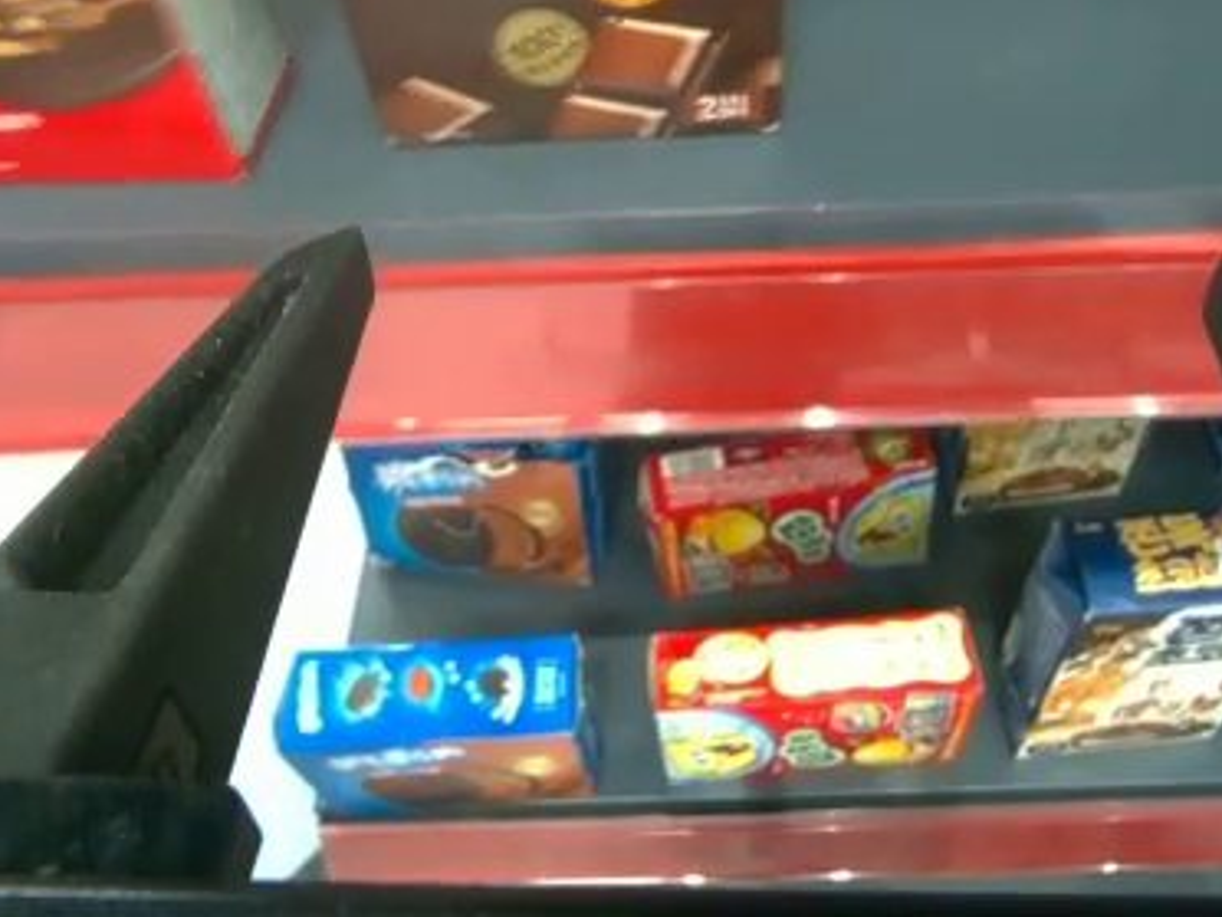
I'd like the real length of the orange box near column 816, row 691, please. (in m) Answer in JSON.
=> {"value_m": 0.139}
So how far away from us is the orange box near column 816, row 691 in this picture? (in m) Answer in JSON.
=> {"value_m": 0.456}
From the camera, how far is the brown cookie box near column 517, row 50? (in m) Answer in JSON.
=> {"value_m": 0.220}
